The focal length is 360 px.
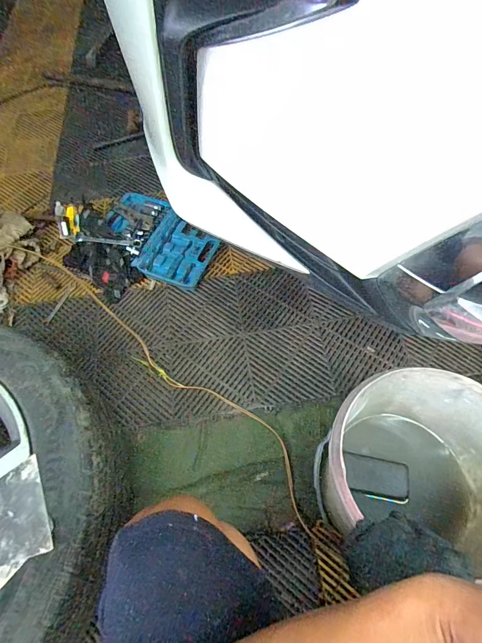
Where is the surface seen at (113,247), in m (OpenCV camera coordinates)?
(-0.373, -0.216, 1.040)

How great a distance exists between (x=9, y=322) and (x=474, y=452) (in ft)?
3.78

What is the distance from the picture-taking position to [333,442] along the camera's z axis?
0.54 meters

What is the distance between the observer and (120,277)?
1.02 meters

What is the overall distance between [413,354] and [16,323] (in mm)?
1054

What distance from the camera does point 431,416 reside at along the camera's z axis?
703mm

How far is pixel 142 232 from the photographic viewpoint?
1.08 meters

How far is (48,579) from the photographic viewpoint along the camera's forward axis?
0.51 metres

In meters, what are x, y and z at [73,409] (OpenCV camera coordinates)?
(-0.300, 0.157, 0.638)

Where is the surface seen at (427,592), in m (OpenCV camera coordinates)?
(0.146, 0.212, 0.279)

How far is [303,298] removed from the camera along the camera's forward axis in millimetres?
1000

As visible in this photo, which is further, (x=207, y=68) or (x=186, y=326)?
(x=186, y=326)

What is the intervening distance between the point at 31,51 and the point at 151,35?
5.270ft

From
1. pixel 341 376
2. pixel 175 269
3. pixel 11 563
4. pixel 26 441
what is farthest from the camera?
pixel 175 269

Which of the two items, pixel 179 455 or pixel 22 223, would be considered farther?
pixel 22 223

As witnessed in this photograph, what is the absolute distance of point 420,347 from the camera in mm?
898

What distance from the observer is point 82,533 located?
552 mm

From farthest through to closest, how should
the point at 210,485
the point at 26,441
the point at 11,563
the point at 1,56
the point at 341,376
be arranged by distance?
the point at 1,56 → the point at 341,376 → the point at 210,485 → the point at 26,441 → the point at 11,563

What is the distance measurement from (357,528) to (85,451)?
442 mm

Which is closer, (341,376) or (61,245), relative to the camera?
(341,376)

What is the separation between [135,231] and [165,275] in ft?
0.57

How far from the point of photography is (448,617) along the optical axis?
262 millimetres

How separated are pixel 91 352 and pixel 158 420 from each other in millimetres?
272
